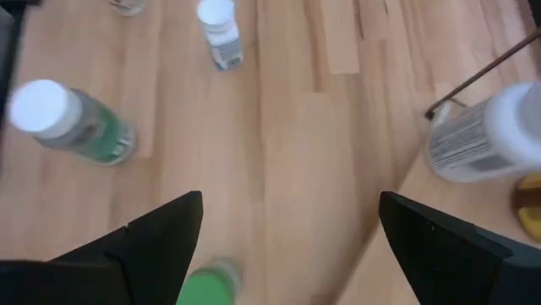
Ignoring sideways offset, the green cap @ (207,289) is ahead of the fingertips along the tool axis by 7 centimeters.
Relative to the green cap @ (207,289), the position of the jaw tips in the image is higher.
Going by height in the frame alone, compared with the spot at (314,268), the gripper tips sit higher.
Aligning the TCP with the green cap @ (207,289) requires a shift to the left.
